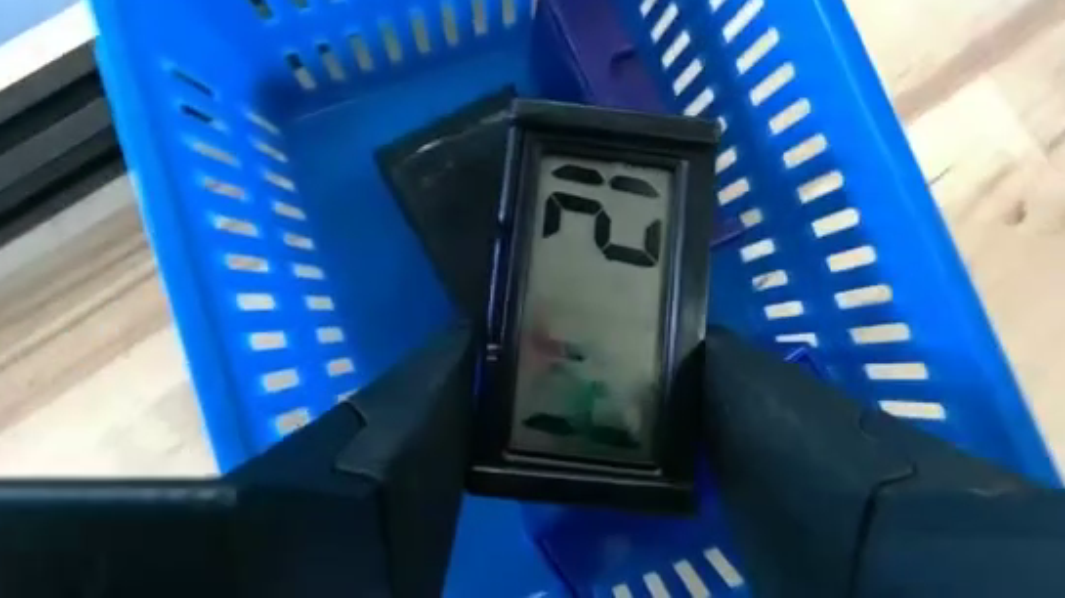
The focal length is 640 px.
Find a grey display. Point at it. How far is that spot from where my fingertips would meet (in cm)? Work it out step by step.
Where the fingertips would meet: pixel (580, 362), depth: about 11.0 cm
Grey display: pixel (593, 301), depth: about 9.8 cm
Forward = object depth - fingertip depth = 9.8 - 11.0 = -1.2 cm
Right of the fingertips: about 0.1 cm
Down from the fingertips: about -1.1 cm
Total distance = sqrt(forward^2 + right^2 + down^2) = sqrt((-1.2)^2 + 0.1^2 + (-1.1)^2) = 1.6 cm
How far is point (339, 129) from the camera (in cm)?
15.3
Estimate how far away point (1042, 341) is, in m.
0.152
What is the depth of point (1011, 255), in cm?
15.5
